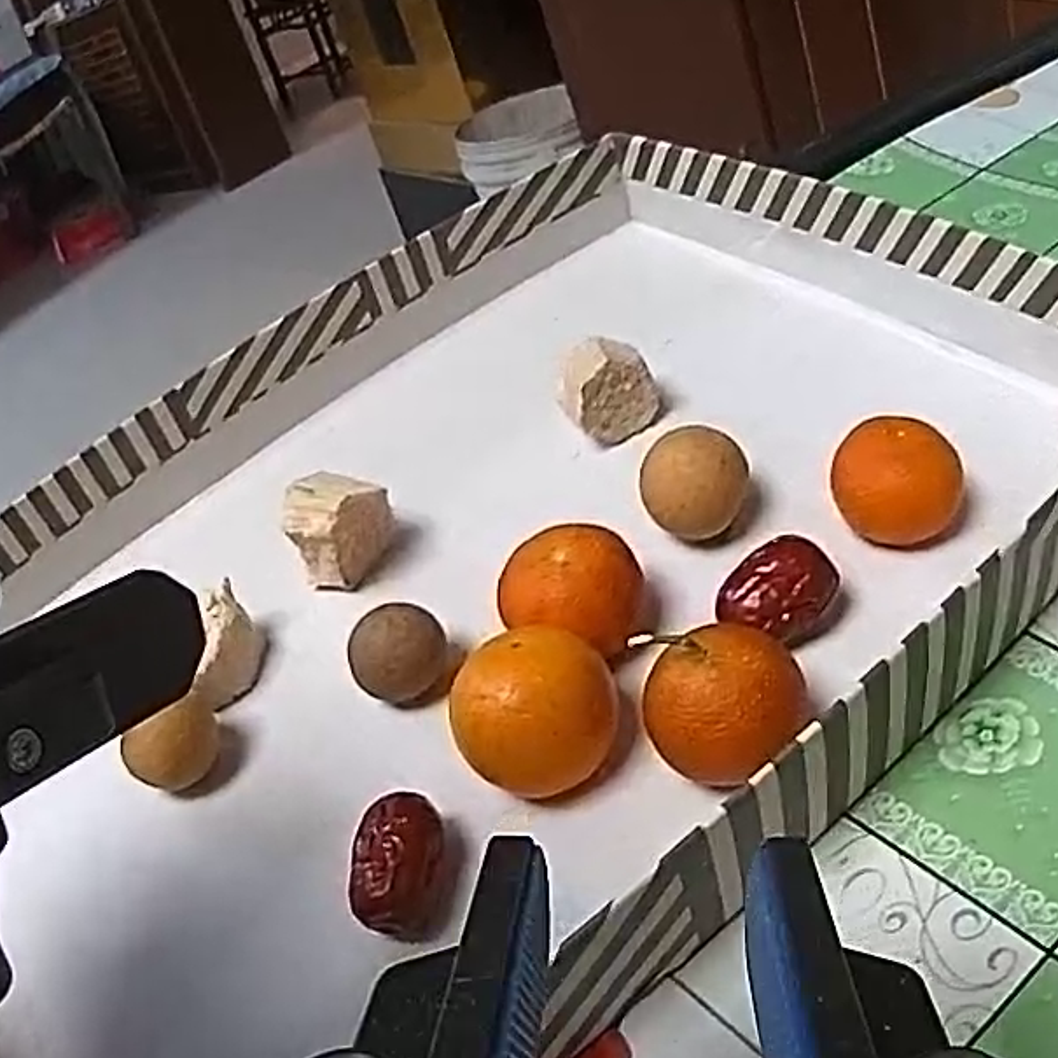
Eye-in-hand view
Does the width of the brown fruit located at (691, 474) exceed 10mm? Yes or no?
yes
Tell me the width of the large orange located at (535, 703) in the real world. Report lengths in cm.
3.3cm
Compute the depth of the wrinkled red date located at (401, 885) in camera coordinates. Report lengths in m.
0.197m
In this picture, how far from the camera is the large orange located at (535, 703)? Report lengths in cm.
20.5cm
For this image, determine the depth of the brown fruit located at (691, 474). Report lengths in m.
0.247m
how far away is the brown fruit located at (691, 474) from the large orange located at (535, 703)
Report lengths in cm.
7.2cm
